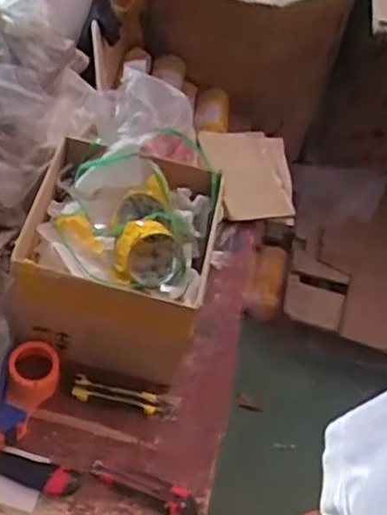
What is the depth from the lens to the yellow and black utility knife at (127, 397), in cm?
94.2
